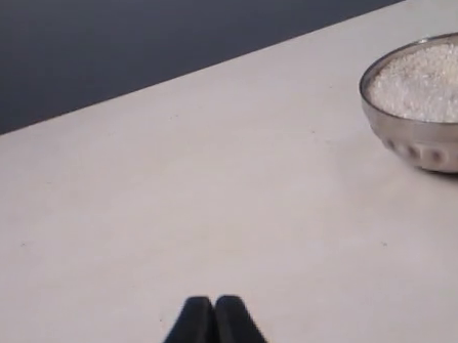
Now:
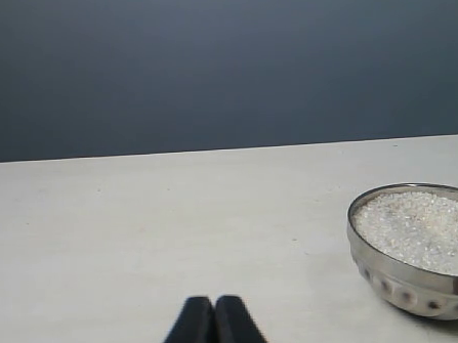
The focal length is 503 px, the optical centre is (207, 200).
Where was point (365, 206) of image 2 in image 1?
[378, 76]
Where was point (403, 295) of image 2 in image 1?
[432, 156]
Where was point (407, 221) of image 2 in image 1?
[426, 80]
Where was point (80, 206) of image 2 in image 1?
[95, 151]
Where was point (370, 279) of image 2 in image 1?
[395, 148]
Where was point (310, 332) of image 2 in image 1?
[344, 216]
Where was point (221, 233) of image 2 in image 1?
[238, 144]
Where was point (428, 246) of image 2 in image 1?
[451, 98]
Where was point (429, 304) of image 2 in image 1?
out of view
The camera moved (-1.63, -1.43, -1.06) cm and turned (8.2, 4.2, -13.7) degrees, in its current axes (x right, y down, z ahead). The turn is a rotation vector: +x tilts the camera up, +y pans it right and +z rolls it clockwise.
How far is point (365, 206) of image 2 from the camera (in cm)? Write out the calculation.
Match in image 1: (378, 76)
Lens distortion: small
Corrected for the turn = (378, 76) rotated by (-8.2, -4.2, 13.7) degrees = (350, 189)
Shift in y = 189 − 206 = -17 px
Pixels from centre = 189 − 200 = -11 px
Depth = (focal length × move down − pixels from centre × move ahead) / shift = (503 × (-1.43) − (-11) × (-1.06)) / (-17) = (-719.29 − 11.66) / (-17) = -730.95 / (-17) = 43.0 cm
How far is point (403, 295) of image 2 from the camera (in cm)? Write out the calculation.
Match in image 1: (432, 156)
Lens distortion: small
Corrected for the turn = (432, 156) rotated by (-8.2, -4.2, 13.7) degrees = (386, 277)
Shift in y = 277 − 295 = -18 px
Pixels from centre = 277 − 200 = 77 px
Depth = (focal length × move down − pixels from centre × move ahead) / shift = (503 × (-1.43) − 77 × (-1.06)) / (-18) = (-719.29 − (-81.62)) / (-18) = -637.67 / (-18) = 35.4 cm
